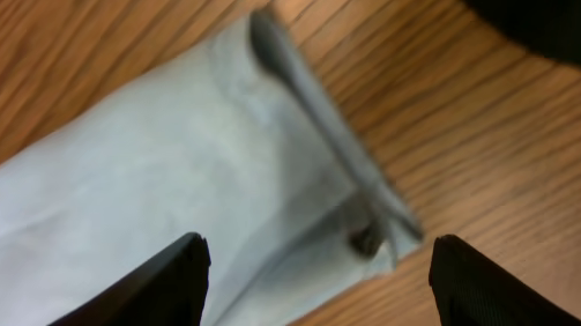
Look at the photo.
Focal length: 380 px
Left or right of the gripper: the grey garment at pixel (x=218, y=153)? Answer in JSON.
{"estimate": "left"}
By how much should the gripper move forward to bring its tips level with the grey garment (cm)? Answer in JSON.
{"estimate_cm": 7.6}
